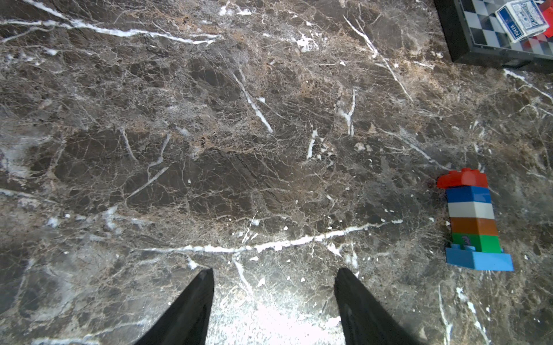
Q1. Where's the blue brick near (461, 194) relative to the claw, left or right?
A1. Looks like right.

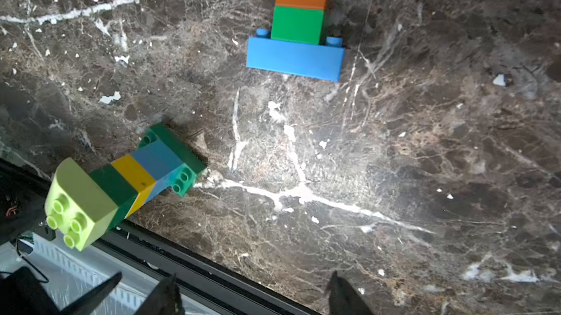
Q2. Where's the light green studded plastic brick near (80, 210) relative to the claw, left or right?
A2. Looks like left.

